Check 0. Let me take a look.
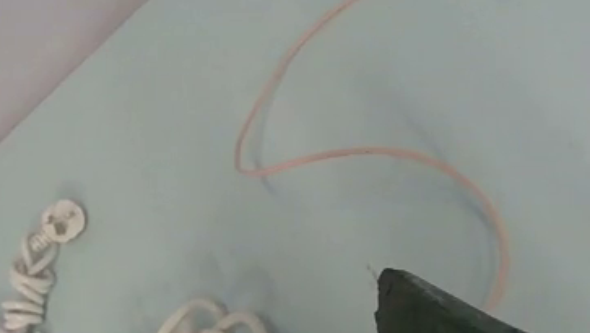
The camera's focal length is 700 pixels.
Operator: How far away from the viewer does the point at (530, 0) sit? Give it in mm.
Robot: 420
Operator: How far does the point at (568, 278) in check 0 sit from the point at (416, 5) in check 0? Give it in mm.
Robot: 188
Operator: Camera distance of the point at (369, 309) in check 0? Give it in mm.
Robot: 404
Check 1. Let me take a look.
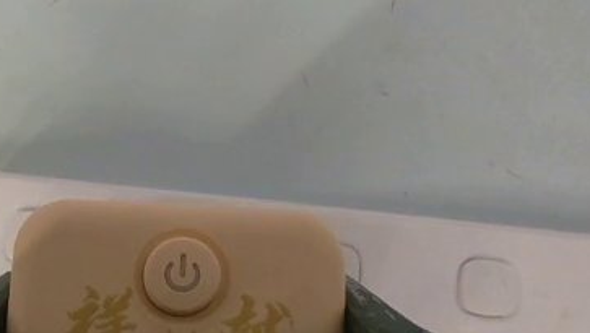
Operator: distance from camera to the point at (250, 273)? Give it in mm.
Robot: 115
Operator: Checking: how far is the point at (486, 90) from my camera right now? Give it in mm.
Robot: 248
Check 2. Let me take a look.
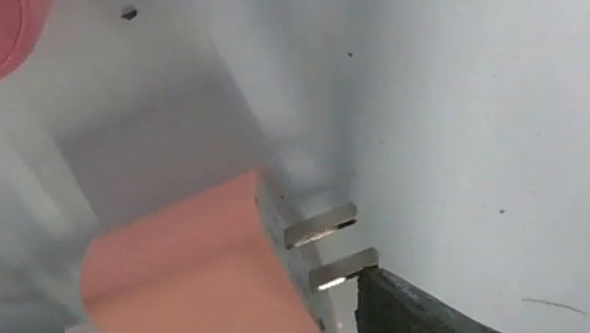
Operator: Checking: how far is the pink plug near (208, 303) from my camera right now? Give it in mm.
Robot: 138
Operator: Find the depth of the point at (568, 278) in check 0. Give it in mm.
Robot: 363
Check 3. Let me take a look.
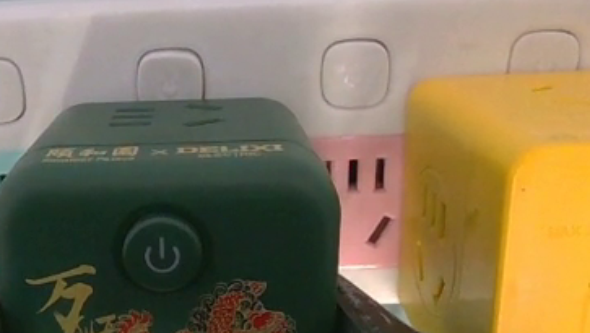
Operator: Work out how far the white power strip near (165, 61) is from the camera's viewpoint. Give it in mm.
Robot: 157
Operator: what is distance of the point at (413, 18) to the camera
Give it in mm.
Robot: 161
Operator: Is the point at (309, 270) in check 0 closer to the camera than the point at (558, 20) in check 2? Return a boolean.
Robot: false
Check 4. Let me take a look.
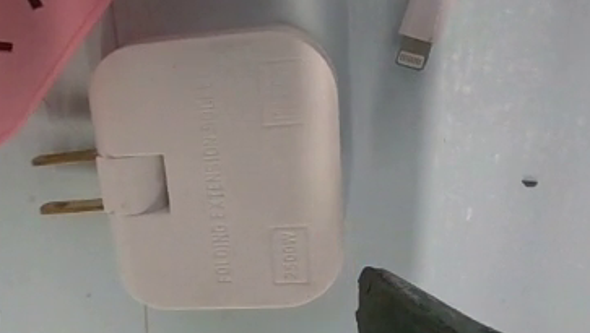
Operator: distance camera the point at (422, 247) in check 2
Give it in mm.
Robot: 166
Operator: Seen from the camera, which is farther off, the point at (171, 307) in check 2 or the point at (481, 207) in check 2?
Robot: point at (481, 207) in check 2
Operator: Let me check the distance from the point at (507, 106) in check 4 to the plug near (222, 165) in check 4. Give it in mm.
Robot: 65
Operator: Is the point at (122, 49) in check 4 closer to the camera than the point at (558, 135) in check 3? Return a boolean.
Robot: false
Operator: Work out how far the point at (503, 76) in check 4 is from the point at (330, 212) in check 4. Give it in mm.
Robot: 48
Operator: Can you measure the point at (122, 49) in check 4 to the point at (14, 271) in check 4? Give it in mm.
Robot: 75
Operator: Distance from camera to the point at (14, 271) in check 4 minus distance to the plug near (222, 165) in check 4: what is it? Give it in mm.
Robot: 26
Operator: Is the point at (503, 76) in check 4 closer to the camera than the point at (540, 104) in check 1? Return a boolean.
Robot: true
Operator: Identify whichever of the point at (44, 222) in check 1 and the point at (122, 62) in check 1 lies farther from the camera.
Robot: point at (122, 62) in check 1
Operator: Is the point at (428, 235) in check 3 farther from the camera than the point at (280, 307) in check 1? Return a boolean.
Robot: true
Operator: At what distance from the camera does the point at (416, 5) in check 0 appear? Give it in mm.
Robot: 455
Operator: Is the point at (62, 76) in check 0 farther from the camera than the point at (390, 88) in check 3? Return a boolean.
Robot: true
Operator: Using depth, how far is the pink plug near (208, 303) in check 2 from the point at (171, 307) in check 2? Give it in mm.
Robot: 8
